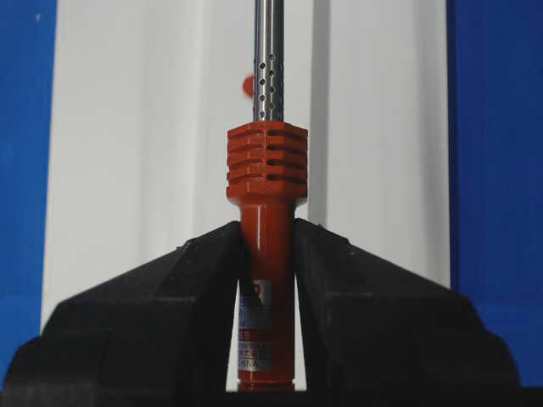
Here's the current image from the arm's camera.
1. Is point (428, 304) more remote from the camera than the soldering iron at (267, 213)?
no
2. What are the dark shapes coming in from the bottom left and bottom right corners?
They are the black fingers of a gripper.
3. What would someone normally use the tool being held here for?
It is normally used to melt solder to join wires or electronic parts.
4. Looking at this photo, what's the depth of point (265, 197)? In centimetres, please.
15 cm
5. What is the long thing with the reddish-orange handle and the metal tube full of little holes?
It looks like a soldering iron.
